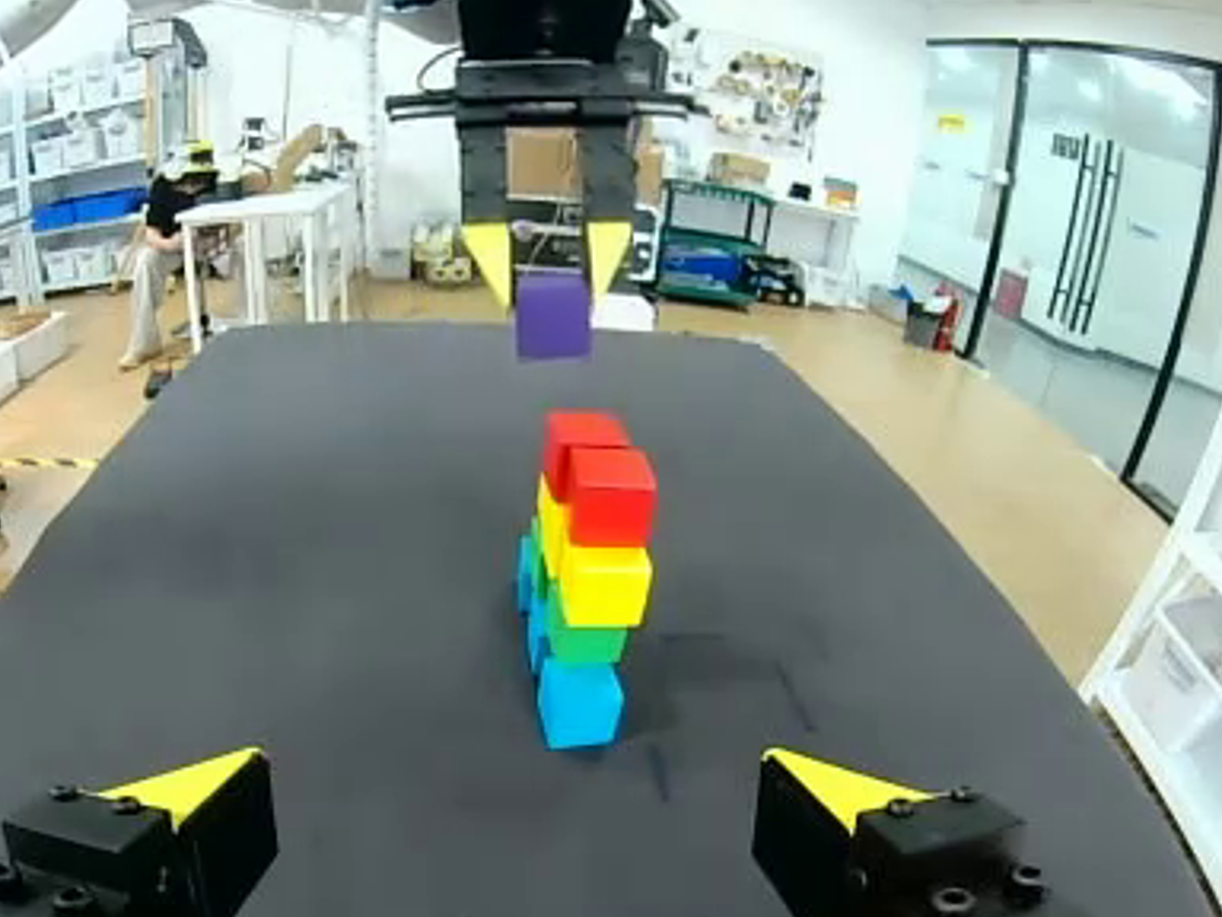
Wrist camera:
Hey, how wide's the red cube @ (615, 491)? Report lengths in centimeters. 3
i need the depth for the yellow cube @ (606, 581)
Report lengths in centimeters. 26
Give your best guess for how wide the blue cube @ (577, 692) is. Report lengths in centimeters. 4
